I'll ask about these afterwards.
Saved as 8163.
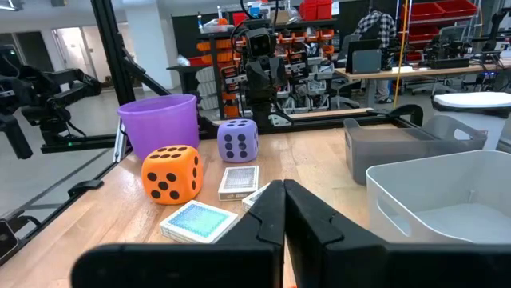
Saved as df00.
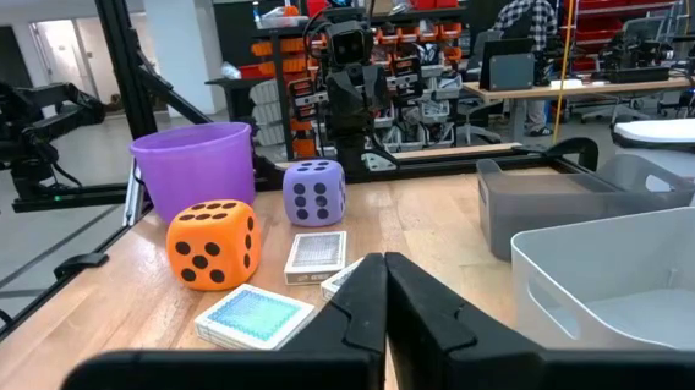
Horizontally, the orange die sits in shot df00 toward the left.
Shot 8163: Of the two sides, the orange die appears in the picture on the left.
